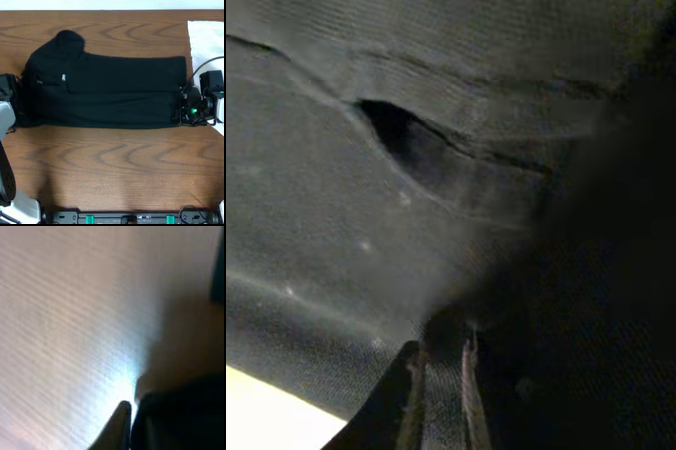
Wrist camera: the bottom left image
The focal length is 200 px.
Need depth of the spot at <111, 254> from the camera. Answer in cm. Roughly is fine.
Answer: 9 cm
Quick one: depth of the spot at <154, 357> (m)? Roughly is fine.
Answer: 0.09 m
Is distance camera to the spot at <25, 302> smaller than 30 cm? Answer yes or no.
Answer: Yes
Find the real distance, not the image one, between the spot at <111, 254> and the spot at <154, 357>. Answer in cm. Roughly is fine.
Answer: 5 cm
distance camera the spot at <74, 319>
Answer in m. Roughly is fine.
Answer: 0.11 m
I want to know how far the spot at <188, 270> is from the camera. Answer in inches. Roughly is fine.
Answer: 3 in
